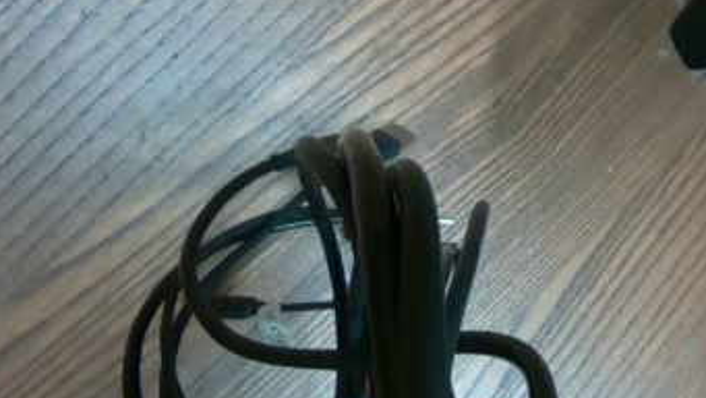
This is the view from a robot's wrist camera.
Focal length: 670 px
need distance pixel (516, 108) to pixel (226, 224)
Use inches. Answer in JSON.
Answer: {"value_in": 5.9}
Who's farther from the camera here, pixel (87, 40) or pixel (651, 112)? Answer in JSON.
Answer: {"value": "pixel (651, 112)"}
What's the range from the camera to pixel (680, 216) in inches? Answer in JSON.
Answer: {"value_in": 14.1}
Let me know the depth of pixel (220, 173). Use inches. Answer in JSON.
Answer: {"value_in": 11.7}
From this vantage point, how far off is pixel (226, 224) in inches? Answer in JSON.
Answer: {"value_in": 11.7}
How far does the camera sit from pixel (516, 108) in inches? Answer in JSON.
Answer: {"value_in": 13.0}
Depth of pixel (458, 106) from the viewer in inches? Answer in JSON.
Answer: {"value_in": 12.7}
